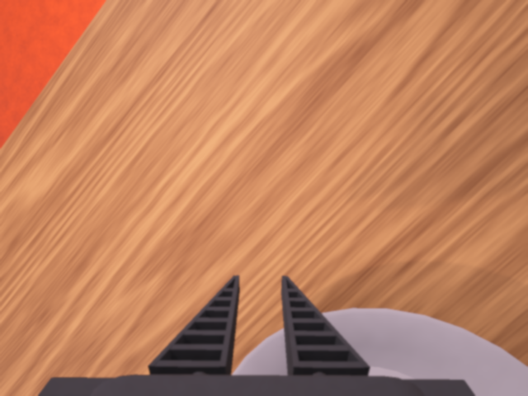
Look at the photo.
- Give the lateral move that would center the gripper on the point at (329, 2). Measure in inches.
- Right by 1.8 in.
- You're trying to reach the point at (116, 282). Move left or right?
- Left.
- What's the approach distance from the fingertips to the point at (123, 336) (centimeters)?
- 4.3 cm.
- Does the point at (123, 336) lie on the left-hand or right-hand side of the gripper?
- Left.
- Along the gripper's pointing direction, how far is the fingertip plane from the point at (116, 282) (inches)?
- 2.4 in.
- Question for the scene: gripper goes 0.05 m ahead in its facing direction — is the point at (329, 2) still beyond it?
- Yes.
